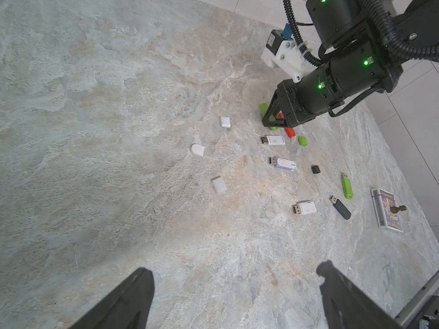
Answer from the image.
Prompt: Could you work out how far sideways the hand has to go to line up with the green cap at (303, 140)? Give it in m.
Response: 0.137 m to the right, more or less.

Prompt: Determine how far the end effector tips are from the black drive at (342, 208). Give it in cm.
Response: Estimated at 35.9 cm.

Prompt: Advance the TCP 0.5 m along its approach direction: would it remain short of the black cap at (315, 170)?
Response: nope

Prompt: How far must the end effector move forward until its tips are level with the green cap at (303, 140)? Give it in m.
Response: Still 0.323 m.

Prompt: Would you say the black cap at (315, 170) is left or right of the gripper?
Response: From what I can see, right.

